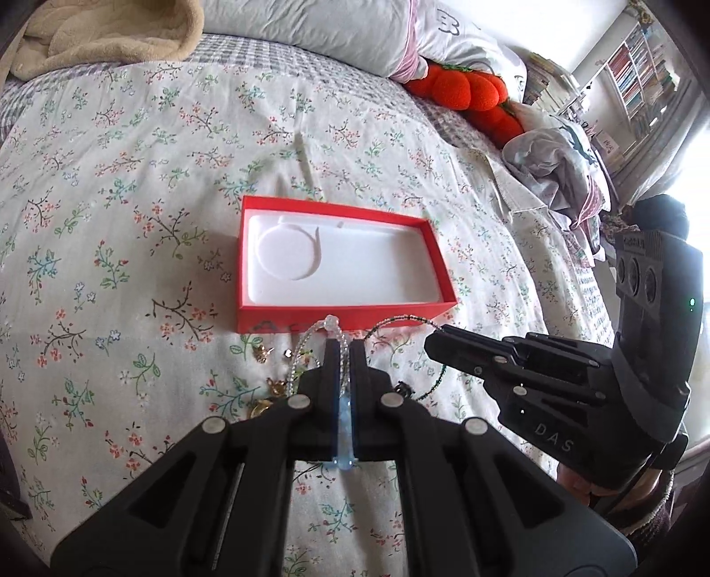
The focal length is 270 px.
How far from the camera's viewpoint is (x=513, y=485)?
44 millimetres

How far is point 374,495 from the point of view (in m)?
0.165

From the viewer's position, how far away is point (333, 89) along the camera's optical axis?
15.08 inches

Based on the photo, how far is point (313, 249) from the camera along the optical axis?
0.728 feet

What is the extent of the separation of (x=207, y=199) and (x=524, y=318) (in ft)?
1.499

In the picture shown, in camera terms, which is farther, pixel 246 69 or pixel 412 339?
pixel 246 69

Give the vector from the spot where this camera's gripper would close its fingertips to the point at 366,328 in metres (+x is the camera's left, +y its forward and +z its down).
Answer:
(-0.021, 0.109, 0.008)

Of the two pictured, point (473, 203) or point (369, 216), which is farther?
point (473, 203)

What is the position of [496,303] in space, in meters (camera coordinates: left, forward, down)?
(-0.218, 0.345, 0.034)

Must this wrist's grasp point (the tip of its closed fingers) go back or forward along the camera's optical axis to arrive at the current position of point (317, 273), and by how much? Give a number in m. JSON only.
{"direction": "forward", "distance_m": 0.081}

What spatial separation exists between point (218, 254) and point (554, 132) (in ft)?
2.869

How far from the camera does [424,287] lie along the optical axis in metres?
0.240

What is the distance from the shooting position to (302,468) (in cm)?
16.7

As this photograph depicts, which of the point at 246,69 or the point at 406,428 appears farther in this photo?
the point at 246,69

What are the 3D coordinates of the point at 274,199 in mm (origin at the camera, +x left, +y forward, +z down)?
(53, 202, -62)

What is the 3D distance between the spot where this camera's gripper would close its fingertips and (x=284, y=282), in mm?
86

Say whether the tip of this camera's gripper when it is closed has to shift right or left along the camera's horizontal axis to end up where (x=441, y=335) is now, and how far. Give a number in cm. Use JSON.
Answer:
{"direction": "right", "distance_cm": 5.8}

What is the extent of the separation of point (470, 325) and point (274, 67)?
1.630 feet

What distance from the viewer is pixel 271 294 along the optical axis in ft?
0.618

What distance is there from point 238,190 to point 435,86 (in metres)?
0.720

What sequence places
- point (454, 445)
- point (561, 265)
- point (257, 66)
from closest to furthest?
point (454, 445), point (257, 66), point (561, 265)

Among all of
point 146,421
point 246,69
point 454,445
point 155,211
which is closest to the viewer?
point 454,445

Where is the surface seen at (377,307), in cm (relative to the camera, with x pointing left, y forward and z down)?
(-2.4, 19.0, 1.9)

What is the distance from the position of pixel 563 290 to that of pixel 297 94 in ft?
1.984

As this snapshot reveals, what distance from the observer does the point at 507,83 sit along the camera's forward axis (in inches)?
24.99

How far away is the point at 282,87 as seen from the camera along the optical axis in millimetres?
336

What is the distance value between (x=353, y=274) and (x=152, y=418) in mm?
194
